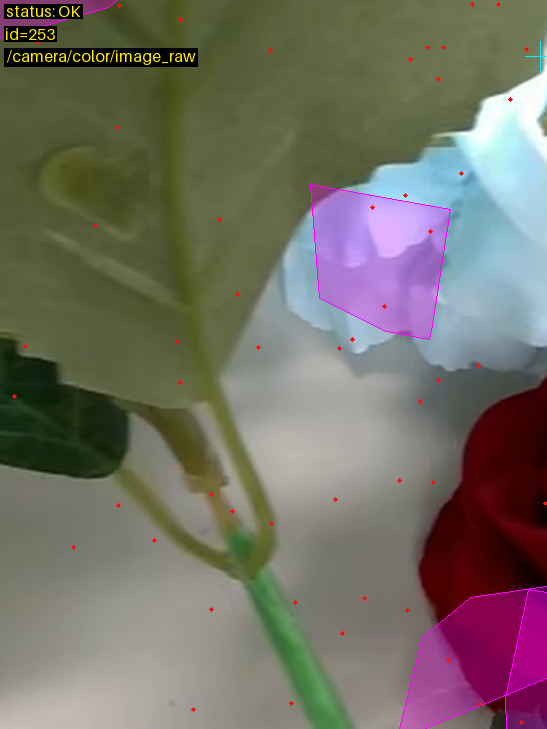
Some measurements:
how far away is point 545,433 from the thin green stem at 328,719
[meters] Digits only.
0.059
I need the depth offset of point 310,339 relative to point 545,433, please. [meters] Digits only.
0.023
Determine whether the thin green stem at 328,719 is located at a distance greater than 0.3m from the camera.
no
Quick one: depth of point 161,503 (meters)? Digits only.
0.147
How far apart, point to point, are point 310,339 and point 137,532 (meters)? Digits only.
0.049
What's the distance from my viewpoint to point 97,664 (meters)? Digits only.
0.138
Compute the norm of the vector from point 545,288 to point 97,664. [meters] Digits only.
0.094
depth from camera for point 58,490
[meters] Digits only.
0.143
